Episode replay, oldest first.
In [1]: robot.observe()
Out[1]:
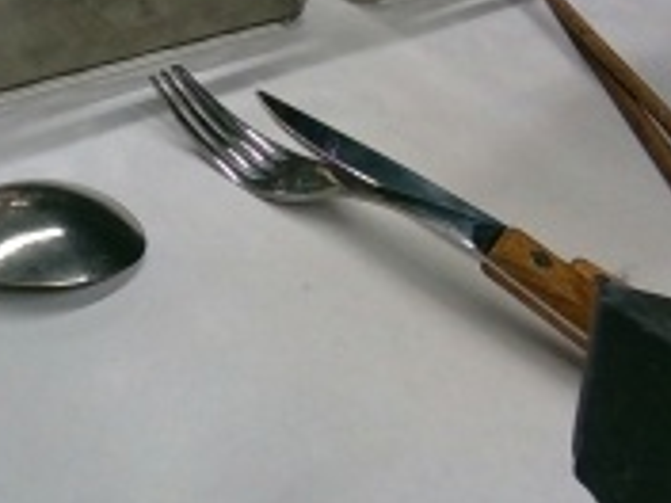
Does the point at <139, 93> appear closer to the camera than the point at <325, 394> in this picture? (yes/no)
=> no
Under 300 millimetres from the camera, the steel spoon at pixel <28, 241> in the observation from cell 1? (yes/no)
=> yes
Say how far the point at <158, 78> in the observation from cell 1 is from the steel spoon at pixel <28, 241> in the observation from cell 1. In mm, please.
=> 78 millimetres
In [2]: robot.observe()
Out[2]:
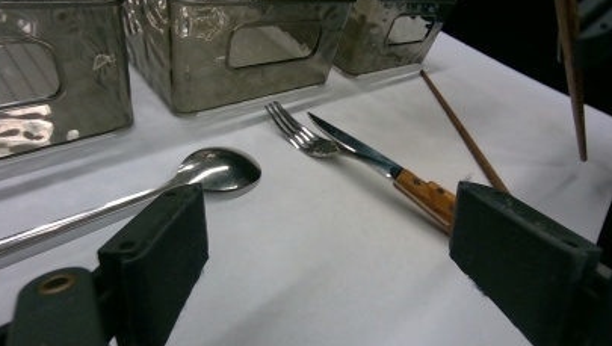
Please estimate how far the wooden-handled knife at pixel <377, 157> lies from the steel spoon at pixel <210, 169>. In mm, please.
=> 110 millimetres
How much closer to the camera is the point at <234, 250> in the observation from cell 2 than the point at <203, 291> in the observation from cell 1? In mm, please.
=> 35 millimetres
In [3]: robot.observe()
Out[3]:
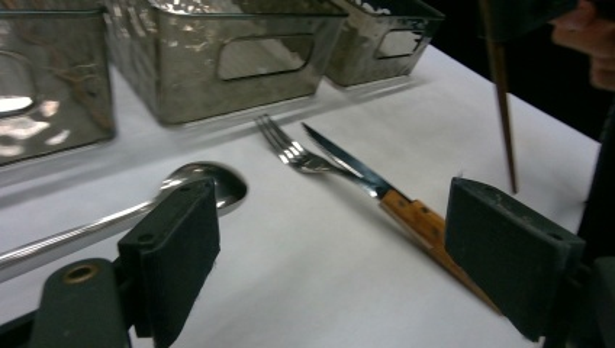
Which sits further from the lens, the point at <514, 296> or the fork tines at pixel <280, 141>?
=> the fork tines at pixel <280, 141>
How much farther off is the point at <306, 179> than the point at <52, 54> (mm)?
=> 81 millimetres
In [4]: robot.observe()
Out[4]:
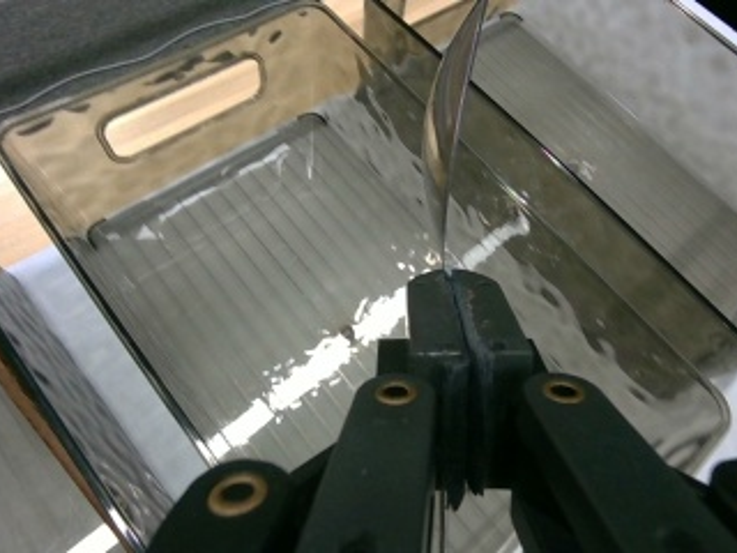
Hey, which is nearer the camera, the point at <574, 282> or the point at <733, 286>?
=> the point at <574, 282>
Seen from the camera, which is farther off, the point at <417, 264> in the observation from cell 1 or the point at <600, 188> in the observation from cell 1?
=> the point at <600, 188> in the observation from cell 1
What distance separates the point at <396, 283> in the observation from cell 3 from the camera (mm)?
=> 179 millimetres
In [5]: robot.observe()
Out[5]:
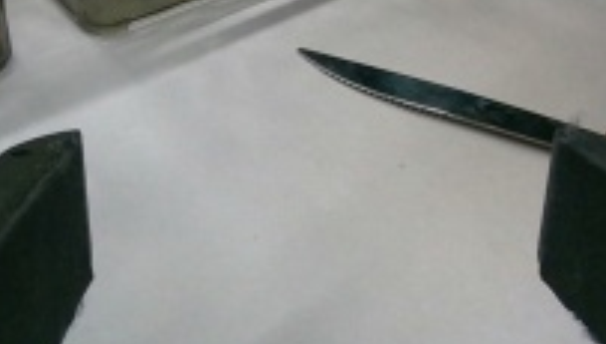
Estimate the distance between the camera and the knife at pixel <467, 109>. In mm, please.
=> 225 millimetres
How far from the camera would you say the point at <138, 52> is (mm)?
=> 215 millimetres
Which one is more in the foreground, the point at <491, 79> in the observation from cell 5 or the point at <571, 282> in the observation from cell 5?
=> the point at <571, 282> in the observation from cell 5
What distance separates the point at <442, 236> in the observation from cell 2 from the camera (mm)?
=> 205 millimetres
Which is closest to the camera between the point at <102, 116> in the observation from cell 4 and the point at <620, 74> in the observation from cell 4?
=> the point at <102, 116> in the observation from cell 4
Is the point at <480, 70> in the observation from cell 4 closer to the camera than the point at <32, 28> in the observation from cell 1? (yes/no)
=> no
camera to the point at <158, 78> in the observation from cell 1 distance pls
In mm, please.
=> 244 millimetres
